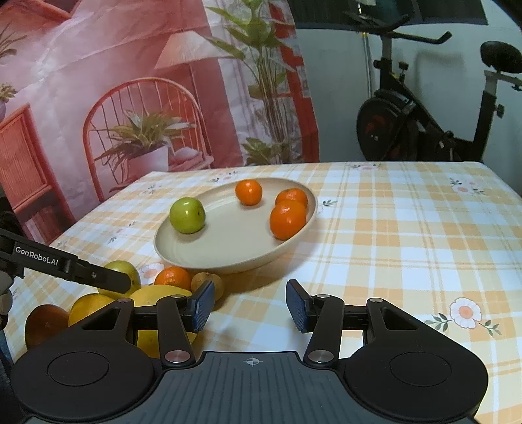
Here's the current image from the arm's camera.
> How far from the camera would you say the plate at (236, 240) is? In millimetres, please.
Somewhere near 272 millimetres.
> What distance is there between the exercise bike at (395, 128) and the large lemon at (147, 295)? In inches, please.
Approximately 49.9 inches.
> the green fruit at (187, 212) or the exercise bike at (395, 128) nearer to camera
The green fruit is nearer.
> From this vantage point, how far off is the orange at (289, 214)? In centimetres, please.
It's about 23.7 centimetres away.
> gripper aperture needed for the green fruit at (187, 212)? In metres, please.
0.045 metres
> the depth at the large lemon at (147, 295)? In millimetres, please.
I'd say 142 millimetres.
